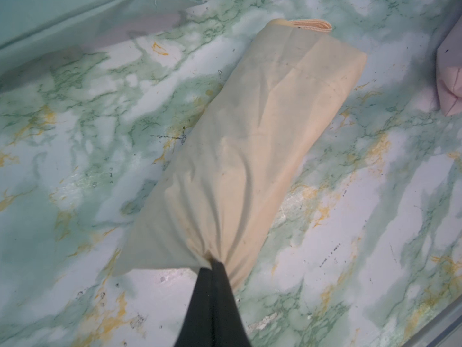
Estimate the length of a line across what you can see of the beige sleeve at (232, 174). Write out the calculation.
Physical size ≈ 14.6 cm
Endpoints: (180, 268), (314, 29)
Size in pixels = √((314 − 180)² + (268 − 29)²) = 274 px
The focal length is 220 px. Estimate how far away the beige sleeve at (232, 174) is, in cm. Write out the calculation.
Distance = focal length × physical size / size in pixels = 220 × 14.6 / 274 = 11.7 cm
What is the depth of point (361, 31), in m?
0.20
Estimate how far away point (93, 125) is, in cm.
14.5
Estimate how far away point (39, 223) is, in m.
0.14
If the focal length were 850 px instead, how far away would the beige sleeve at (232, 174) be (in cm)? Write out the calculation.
Distance = focal length × physical size / size in pixels = 850 × 14.6 / 274 = 45.3 cm
